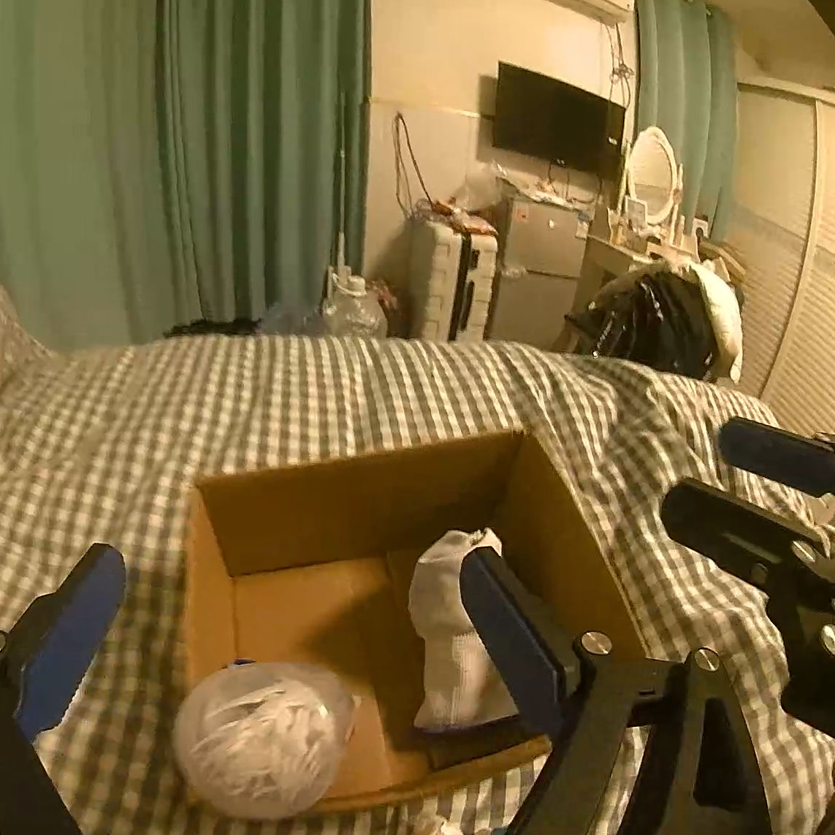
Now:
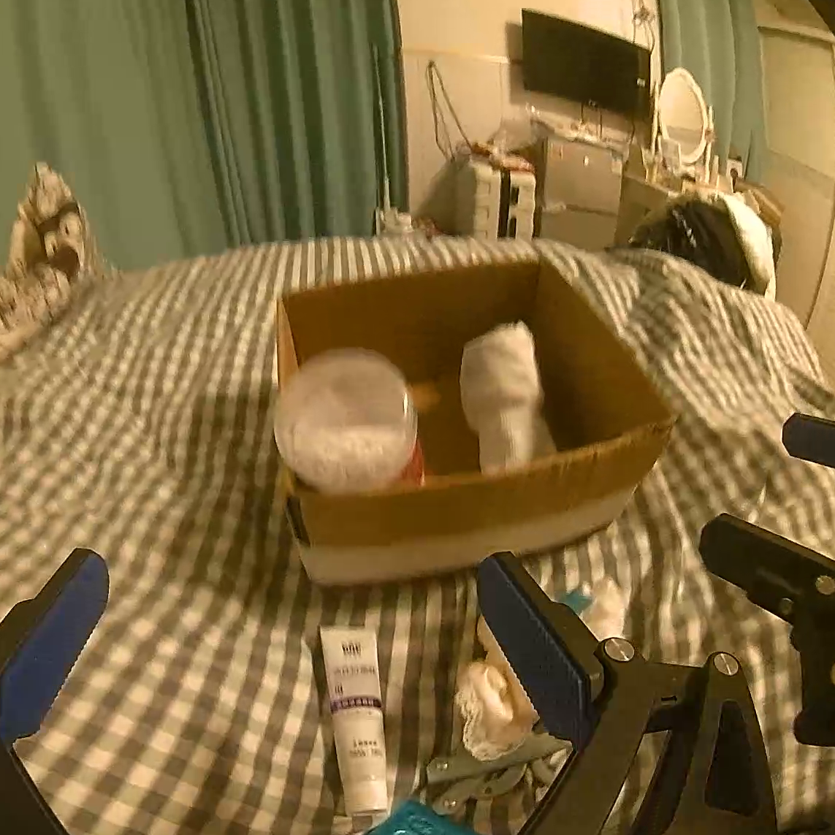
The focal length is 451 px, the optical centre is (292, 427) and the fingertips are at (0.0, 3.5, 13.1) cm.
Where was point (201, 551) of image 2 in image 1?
[115, 774]
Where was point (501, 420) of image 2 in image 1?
[453, 647]
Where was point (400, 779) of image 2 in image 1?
out of view
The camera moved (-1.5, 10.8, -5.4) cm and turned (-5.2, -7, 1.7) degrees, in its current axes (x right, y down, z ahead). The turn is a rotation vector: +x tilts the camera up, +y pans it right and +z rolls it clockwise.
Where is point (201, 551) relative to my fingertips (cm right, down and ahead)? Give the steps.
In image 1: (115, 774)
Lens distortion: too large to triangulate
Estimated depth: about 27.2 cm
Right of the camera: about -5.7 cm
Down from the camera: about 7.8 cm
From the fingertips = (right, down, depth) - fingertips = (-5.7, 7.8, 27.2) - (0.0, 3.5, 13.1) = (-5.7, 4.3, 14.1) cm
Between the fingers? no
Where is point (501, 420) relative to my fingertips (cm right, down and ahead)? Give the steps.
In image 1: (453, 647)
Lens distortion: too large to triangulate
Estimated depth: about 27.7 cm
Right of the camera: about 13.9 cm
Down from the camera: about -0.5 cm
From the fingertips = (right, down, depth) - fingertips = (13.9, -0.5, 27.7) - (0.0, 3.5, 13.1) = (13.9, -4.0, 14.6) cm
Between the fingers? no
